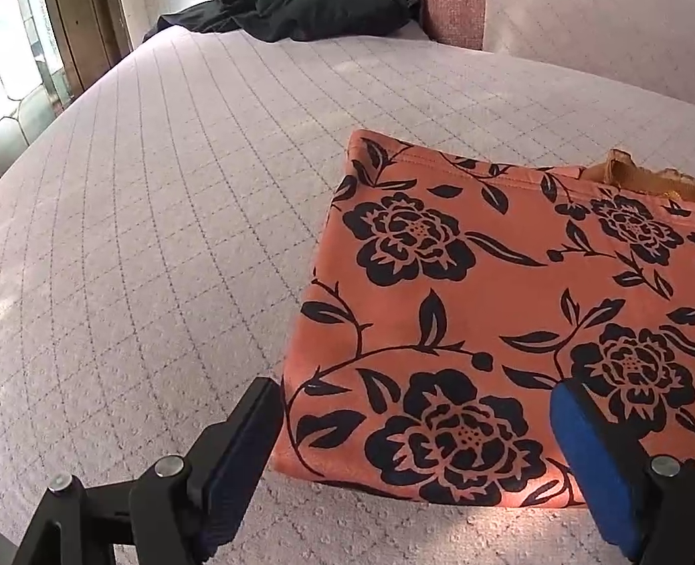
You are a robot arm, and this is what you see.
<question>Which has the larger depth value, pixel (284, 136) or pixel (431, 65)?</question>
<answer>pixel (431, 65)</answer>
<question>I'm wondering how far pixel (284, 136) is from pixel (587, 374). (in meters) Just the number.</question>
<answer>0.318</answer>
<question>Could you estimate how far pixel (259, 124) is from the camera in meters? Just the number.</question>
<answer>0.384</answer>
<question>Camera distance of pixel (587, 374) in meters? Just the number.</question>
<answer>0.174</answer>
<question>Which is farther from the spot the photo was taken from, pixel (79, 389) or pixel (418, 32)?</question>
<answer>pixel (418, 32)</answer>
<question>How much is the distance from pixel (79, 389) to pixel (229, 331) in meters? Just the number.</question>
<answer>0.111</answer>
